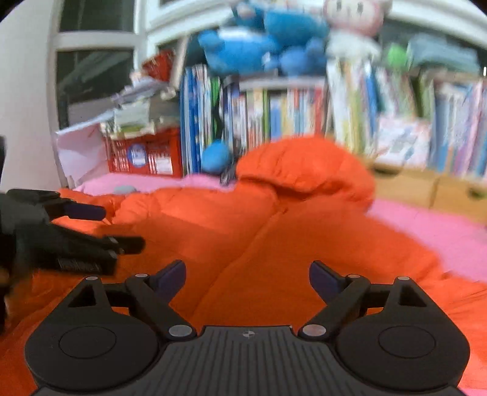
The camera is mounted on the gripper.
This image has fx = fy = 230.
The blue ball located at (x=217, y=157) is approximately 8.1cm in width.
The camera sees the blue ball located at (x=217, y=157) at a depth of 50.7cm.
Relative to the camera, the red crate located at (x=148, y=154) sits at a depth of 61.1cm.
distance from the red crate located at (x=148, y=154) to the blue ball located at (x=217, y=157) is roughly 25.1cm
